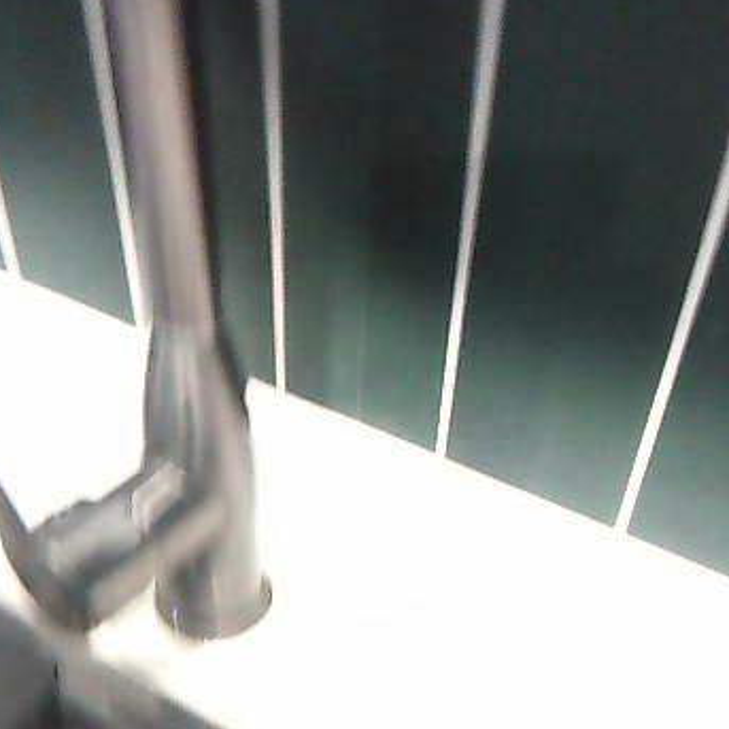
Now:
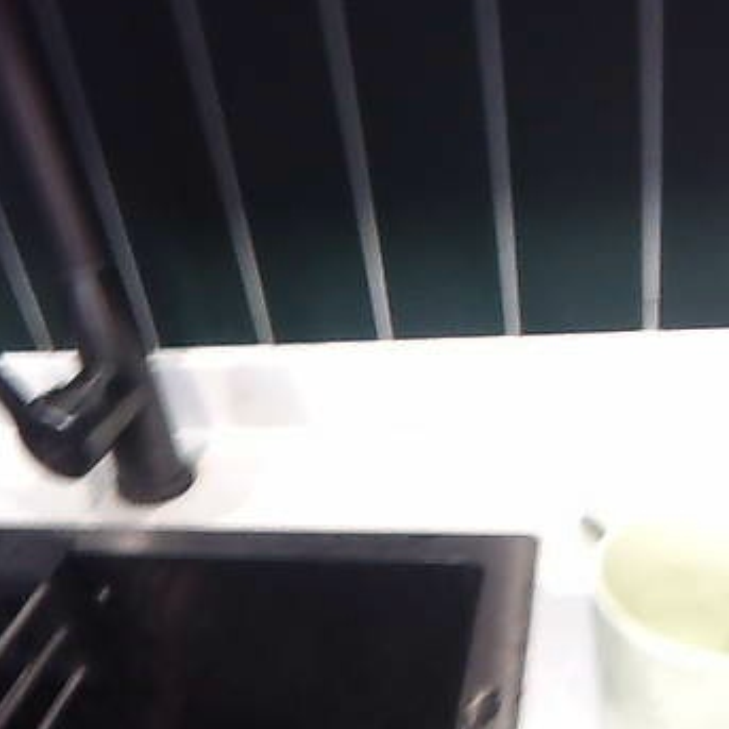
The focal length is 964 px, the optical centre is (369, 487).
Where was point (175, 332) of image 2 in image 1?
[310, 384]
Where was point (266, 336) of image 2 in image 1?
[435, 446]
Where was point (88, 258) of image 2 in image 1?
[194, 313]
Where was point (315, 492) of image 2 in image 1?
[421, 723]
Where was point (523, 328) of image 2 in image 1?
out of view
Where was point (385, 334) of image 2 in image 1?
[613, 523]
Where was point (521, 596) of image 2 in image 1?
out of view
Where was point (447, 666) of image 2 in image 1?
out of view
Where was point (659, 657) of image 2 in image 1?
out of view
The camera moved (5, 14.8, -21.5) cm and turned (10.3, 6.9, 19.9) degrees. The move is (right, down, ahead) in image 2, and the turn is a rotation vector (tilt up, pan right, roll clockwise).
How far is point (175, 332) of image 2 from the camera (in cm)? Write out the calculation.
Match in image 1: (310, 384)
Lens distortion: small
Without the rotation = (310, 384) rotated by (-10.3, -6.9, -19.9) degrees = (192, 601)
Shift in y = 601 − 332 = 269 px
Pixels from centre = 601 − 487 = 114 px
Depth = (focal length × move down − pixels from centre × move ahead) / shift = (964 × 14.8 − 114 × (-21.5)) / 269 = (14267.2 − (-2451)) / 269 = 16718.2 / 269 = 62.1 cm
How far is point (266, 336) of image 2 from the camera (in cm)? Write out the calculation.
Match in image 1: (435, 446)
Lens distortion: small
Without the rotation = (435, 446) rotated by (-10.3, -6.9, -19.9) degrees = (333, 617)
Shift in y = 617 − 336 = 281 px
Pixels from centre = 617 − 487 = 130 px
Depth = (focal length × move down − pixels from centre × move ahead) / shift = (964 × 14.8 − 130 × (-21.5)) / 281 = (14267.2 − (-2795)) / 281 = 17062.2 / 281 = 60.7 cm
